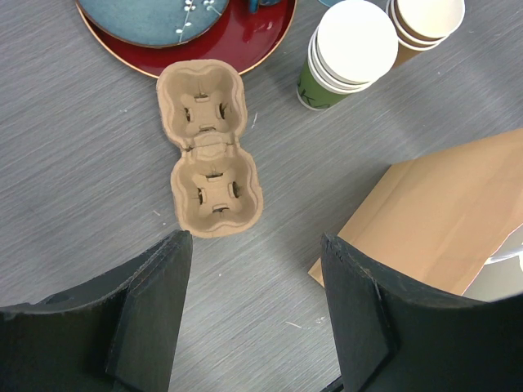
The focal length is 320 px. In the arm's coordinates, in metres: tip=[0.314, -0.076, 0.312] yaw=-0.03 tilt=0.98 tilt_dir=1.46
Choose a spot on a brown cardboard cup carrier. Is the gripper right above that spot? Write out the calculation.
Brown cardboard cup carrier: pixel (218, 199)
Where the gripper would land: (232, 232)
Offset right in the picture ≈ -0.015 m
Offset up in the picture ≈ 0.042 m
Picture right, in the arm's axes = (cos(yaw), sin(yaw)) = (cos(-0.03), sin(-0.03)) = (1.000, -0.030)
Picture up, in the arm's axes = (-sin(yaw), cos(yaw)) = (0.030, 1.000)
Move = offset right × picture right + offset up × picture up = -0.015 × (1.000, -0.030) + 0.042 × (0.030, 1.000) = (-0.014, 0.042) m
New position = tip + move = (0.314, -0.076) + (-0.014, 0.042) = (0.300, -0.034) m
Distance to move = √((-0.014)² + 0.042²) = 0.044 m
Lined up (within 0.02 m)? 0.044 ≥ 0.02, so no
